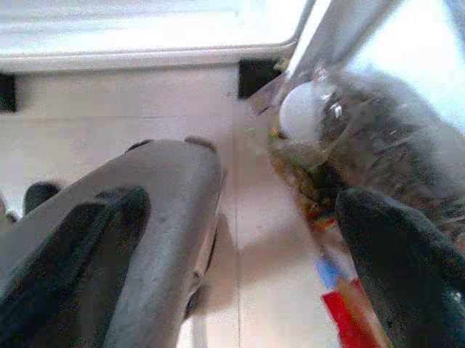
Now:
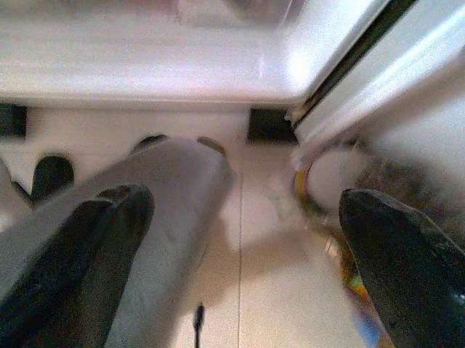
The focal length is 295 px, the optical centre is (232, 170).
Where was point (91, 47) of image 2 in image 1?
[70, 4]
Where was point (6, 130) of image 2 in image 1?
out of view
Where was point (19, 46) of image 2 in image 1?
out of view
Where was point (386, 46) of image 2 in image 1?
out of view
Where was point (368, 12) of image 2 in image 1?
out of view
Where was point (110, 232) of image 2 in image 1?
on the gripper
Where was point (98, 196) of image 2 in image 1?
on the gripper
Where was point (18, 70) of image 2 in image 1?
out of view
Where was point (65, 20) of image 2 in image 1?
out of view
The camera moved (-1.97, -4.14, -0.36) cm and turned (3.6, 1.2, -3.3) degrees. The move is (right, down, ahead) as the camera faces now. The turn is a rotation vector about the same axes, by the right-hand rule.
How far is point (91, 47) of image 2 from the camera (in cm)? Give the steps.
In image 1: (70, 4)
Lens distortion: small
Without the rotation = (70, 4) rotated by (-3.6, -1.2, 3.3) degrees = (77, 17)
Parallax in y = 17 - 47 = -30 px
Pixels from centre = 17 - 170 = -153 px
Depth = (focal length * move down - pixels from centre * move ahead) / parallax = (295 * (-4.14) - (-153) * (-0.36)) / (-30) = (-1221.3 - 55.08) / (-30) = -1276.38 / (-30) = 42.5 cm
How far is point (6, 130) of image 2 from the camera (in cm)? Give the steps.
In image 1: out of view, so can't triangulate
Depth ≈ 51.5 cm
